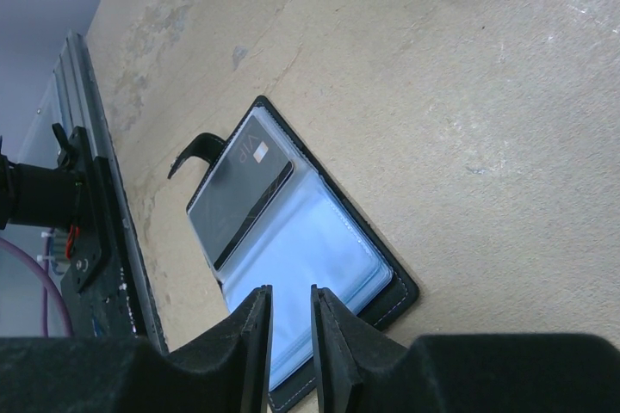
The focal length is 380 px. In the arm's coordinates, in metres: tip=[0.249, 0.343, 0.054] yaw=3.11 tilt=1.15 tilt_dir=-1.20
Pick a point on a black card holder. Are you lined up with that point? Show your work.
Black card holder: pixel (398, 296)
Going straight down, the gripper lands at: (342, 278)
Error right in the picture: about 0.024 m
Error up in the picture: about -0.007 m
Picture right, in the arm's axes = (cos(yaw), sin(yaw)) = (cos(3.11), sin(3.11)) = (-1.000, 0.032)
Picture up, in the arm's axes = (-sin(yaw), cos(yaw)) = (-0.032, -1.000)
Move = error right * picture right + error up * picture up = 0.024 * (-1.000, 0.032) + (-0.007) * (-0.032, -1.000) = (-0.024, 0.008) m
Target = tip + move = (0.249, 0.343) + (-0.024, 0.008) = (0.225, 0.351) m
Distance to move = sqrt((-0.024)^2 + 0.008^2) = 0.025 m
Lined up (within 0.02 m)? 0.025 >= 0.02, so no
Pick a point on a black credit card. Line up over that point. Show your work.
Black credit card: pixel (253, 169)
Going straight down, the gripper lands at: (342, 278)
Error right in the picture: about -0.060 m
Error up in the picture: about 0.065 m
Picture right, in the arm's axes = (cos(yaw), sin(yaw)) = (cos(3.11), sin(3.11)) = (-1.000, 0.032)
Picture up, in the arm's axes = (-sin(yaw), cos(yaw)) = (-0.032, -1.000)
Move = error right * picture right + error up * picture up = -0.060 * (-1.000, 0.032) + 0.065 * (-0.032, -1.000) = (0.058, -0.067) m
Target = tip + move = (0.249, 0.343) + (0.058, -0.067) = (0.307, 0.276) m
Distance to move = sqrt(0.058^2 + (-0.067)^2) = 0.089 m
Lined up already (within 0.02 m)? 0.089 >= 0.02, so no
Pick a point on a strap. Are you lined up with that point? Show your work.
Strap: pixel (205, 148)
Going straight down, the gripper lands at: (342, 278)
Error right in the picture: about -0.110 m
Error up in the picture: about 0.091 m
Picture right, in the arm's axes = (cos(yaw), sin(yaw)) = (cos(3.11), sin(3.11)) = (-1.000, 0.032)
Picture up, in the arm's axes = (-sin(yaw), cos(yaw)) = (-0.032, -1.000)
Move = error right * picture right + error up * picture up = -0.110 * (-1.000, 0.032) + 0.091 * (-0.032, -1.000) = (0.107, -0.095) m
Target = tip + move = (0.249, 0.343) + (0.107, -0.095) = (0.356, 0.248) m
Distance to move = sqrt(0.107^2 + (-0.095)^2) = 0.143 m
Lined up (within 0.02 m)? 0.143 >= 0.02, so no
